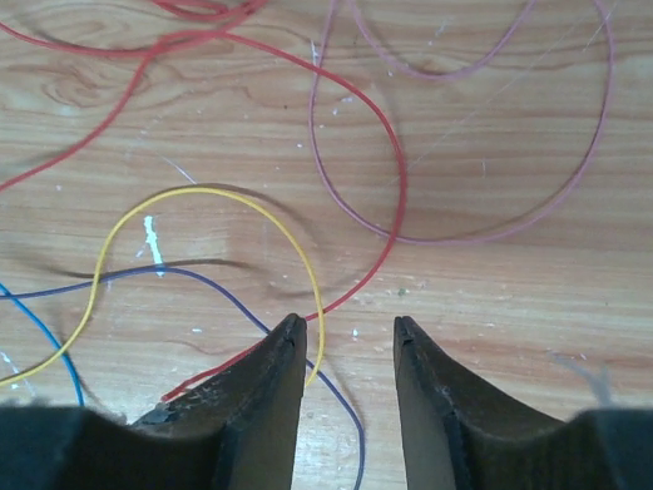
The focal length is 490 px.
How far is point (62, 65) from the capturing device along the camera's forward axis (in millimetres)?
210

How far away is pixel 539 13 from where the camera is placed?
0.612ft

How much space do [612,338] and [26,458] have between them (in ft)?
0.710

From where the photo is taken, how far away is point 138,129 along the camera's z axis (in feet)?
0.688

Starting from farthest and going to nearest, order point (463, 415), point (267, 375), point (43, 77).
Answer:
point (43, 77) > point (267, 375) > point (463, 415)

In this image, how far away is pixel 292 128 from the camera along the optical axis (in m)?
0.202

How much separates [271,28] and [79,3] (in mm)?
80

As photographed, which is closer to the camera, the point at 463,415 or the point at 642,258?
the point at 463,415

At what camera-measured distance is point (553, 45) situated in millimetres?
187

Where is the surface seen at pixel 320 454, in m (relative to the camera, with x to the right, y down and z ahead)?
(-0.003, 0.094, 0.216)

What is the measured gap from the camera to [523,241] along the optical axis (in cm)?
19.6

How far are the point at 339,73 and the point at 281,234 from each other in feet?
0.228

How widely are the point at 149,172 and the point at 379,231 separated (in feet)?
0.328

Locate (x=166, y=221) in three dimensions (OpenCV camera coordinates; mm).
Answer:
(-68, -10, 212)

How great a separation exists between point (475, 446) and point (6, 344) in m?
0.235

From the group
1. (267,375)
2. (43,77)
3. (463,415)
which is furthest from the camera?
(43,77)

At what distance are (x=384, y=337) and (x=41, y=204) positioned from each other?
6.28 inches

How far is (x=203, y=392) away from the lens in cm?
8.7

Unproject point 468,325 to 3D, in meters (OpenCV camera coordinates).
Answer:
(0.060, 0.034, 0.202)

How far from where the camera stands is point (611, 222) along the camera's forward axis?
0.191 m

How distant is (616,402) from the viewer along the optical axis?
0.198m

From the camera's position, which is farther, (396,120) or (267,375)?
(396,120)
